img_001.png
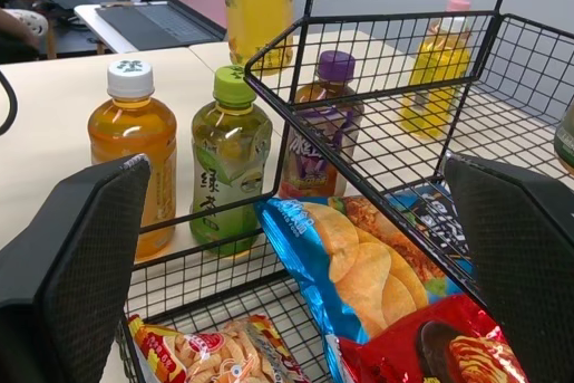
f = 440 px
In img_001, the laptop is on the left.
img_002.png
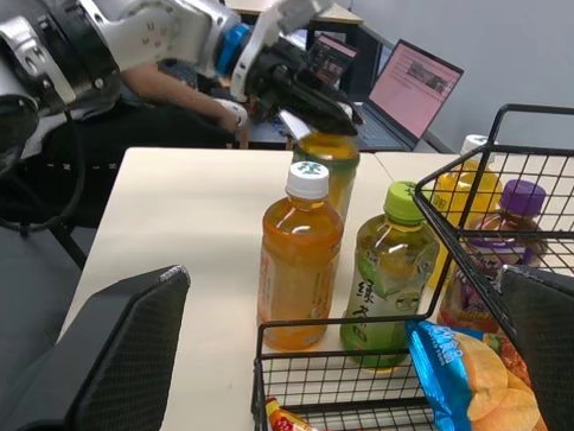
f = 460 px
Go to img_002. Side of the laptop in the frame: right.
